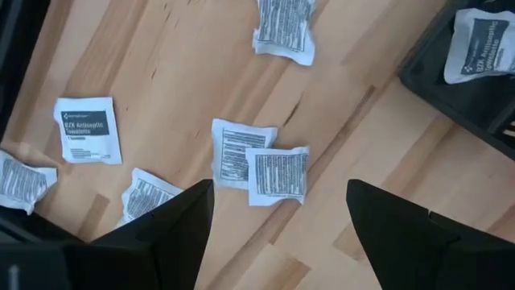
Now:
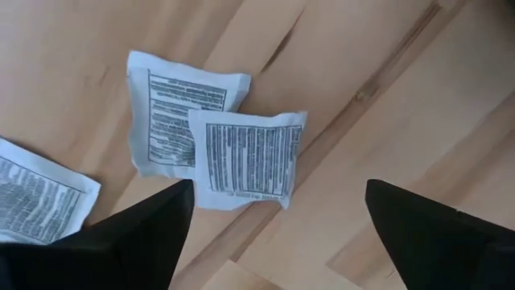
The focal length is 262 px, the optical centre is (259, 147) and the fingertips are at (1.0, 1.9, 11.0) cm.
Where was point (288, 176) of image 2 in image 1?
[302, 182]
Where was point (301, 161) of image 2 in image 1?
[309, 174]
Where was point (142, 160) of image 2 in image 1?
[217, 178]
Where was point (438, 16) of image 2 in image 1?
[375, 92]
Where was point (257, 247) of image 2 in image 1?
[287, 232]
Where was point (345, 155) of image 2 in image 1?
[335, 169]
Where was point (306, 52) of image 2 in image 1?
[307, 113]
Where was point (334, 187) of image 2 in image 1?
[331, 189]
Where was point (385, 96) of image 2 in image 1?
[353, 135]
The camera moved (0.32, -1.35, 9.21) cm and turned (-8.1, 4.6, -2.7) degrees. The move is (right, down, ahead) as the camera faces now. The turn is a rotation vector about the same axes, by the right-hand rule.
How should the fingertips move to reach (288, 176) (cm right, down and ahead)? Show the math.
Match in image 1: (302, 182)
Lens distortion: small
Without the rotation = (302, 182) rotated by (8.1, -4.6, 2.7) degrees = (280, 146)
Shift in y = 146 − 176 = -30 px
Pixels from centre = 146 − 147 = -1 px
Depth = (focal length × move down − pixels from centre × move ahead) / shift = (262 × (-1.35) − (-1) × 9.21) / (-30) = (-353.7 − (-9.21)) / (-30) = -344.49 / (-30) = 11.5 cm
Right of the camera = (x − centre x) × depth / focal length = (288 − 259) × 11.5 / 262 = 1.3 cm
Down from the camera = (y − centre y) × depth / focal length = (176 − 147) × 11.5 / 262 = 1.3 cm
From the fingertips = (right, down, depth) − fingertips = (1.3, 1.3, 11.5) − (1.0, 1.9, 11.0) = (0.3, -0.6, 0.5) cm
Between the fingers? maybe
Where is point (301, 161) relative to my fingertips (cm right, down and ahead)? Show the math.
Match in image 1: (309, 174)
Lens distortion: small
Without the rotation = (309, 174) rotated by (8.1, -4.6, 2.7) degrees = (287, 139)
Shift in y = 139 − 161 = -22 px
Pixels from centre = 139 − 147 = -8 px
Depth = (focal length × move down − pixels from centre × move ahead) / shift = (262 × (-1.35) − (-8) × 9.21) / (-22) = (-353.7 − (-73.68)) / (-22) = -280.02 / (-22) = 12.7 cm
Right of the camera = (x − centre x) × depth / focal length = (301 − 259) × 12.7 / 262 = 2.0 cm
Down from the camera = (y − centre y) × depth / focal length = (161 − 147) × 12.7 / 262 = 0.7 cm
From the fingertips = (right, down, depth) − fingertips = (2.0, 0.7, 12.7) − (1.0, 1.9, 11.0) = (1.0, -1.2, 1.7) cm
Between the fingers? no
